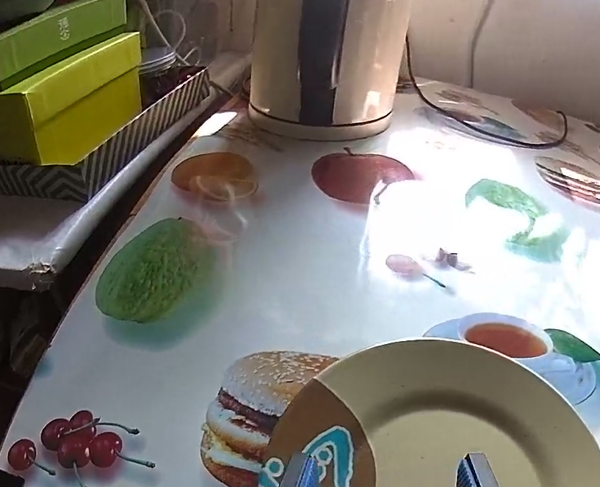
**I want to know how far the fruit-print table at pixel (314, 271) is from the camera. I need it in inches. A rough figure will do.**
11 in

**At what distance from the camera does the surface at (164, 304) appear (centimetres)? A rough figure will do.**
26 cm

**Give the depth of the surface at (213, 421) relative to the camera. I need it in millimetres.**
202 mm

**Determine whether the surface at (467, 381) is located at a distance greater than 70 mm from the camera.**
yes

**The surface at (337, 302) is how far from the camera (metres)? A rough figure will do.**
0.26 m

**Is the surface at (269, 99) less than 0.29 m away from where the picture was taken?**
no

